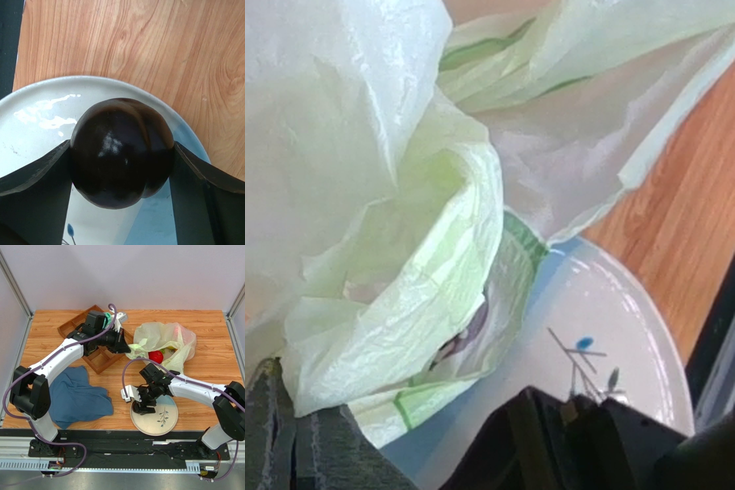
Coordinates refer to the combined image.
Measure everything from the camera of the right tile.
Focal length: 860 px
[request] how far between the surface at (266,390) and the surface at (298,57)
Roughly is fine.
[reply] ~5 centimetres
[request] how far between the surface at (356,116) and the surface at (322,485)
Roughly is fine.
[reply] ~7 centimetres
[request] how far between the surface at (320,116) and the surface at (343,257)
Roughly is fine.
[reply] ~2 centimetres
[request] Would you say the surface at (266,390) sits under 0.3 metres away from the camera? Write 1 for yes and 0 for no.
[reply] 1
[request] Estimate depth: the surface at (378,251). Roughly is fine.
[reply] ~13 centimetres
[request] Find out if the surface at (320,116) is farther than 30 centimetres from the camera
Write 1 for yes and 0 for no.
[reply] 0
